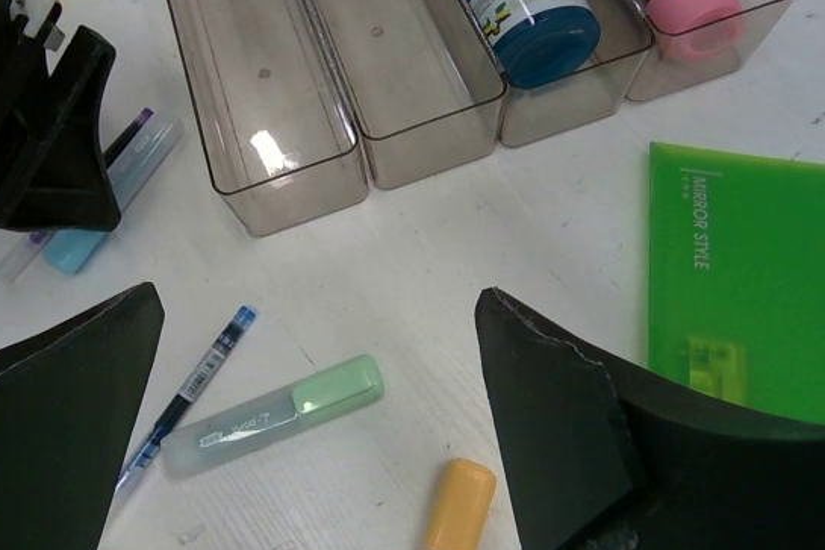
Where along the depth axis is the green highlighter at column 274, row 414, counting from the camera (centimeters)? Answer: 29.8 cm
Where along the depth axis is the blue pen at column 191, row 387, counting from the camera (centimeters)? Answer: 31.6 cm
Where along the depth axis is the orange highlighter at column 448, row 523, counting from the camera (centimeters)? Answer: 26.7 cm
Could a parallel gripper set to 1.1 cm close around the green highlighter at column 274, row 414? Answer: nope
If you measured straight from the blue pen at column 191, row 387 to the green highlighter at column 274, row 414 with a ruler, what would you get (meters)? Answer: 0.051 m
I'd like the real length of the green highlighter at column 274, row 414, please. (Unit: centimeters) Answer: 12.0 cm
